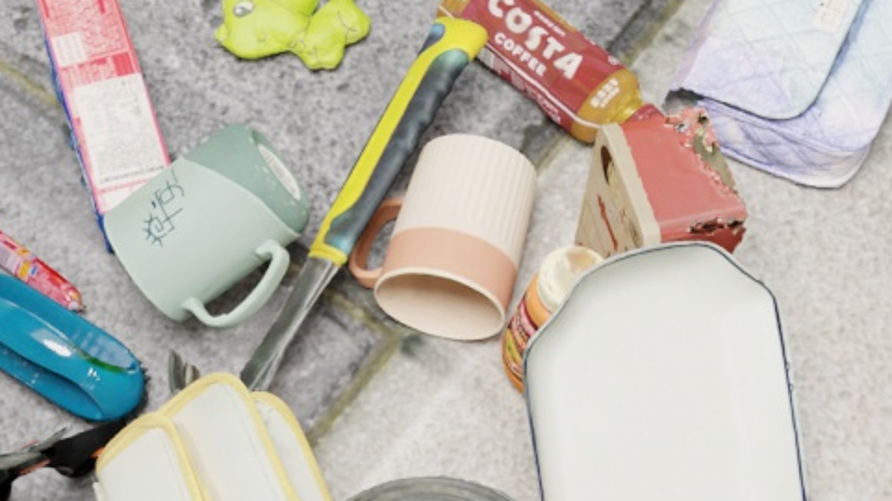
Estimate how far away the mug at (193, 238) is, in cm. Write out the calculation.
Edges: (139, 292), (295, 174)
Actual size ~ 11.9 cm
Size in the image = sqrt((295 - 139)**2 + (292 - 174)**2) = 196 px
Focal length ~ 1700 px
Distance = focal length * actual size / size in the image = 1700 * 11.9 / 196 = 103.2 cm
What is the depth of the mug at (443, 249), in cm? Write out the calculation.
Edges: (481, 136), (420, 332)
Actual size ~ 13.1 cm
Size in the image = sqrt((481 - 420)**2 + (332 - 136)**2) = 205 px
Distance = focal length * actual size / size in the image = 1700 * 13.1 / 205 = 108.6 cm
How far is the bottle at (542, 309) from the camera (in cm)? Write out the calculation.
Edges: (586, 246), (508, 379)
Actual size ~ 9.1 cm
Size in the image = sqrt((586 - 508)**2 + (379 - 246)**2) = 154 px
Distance = focal length * actual size / size in the image = 1700 * 9.1 / 154 = 100.5 cm
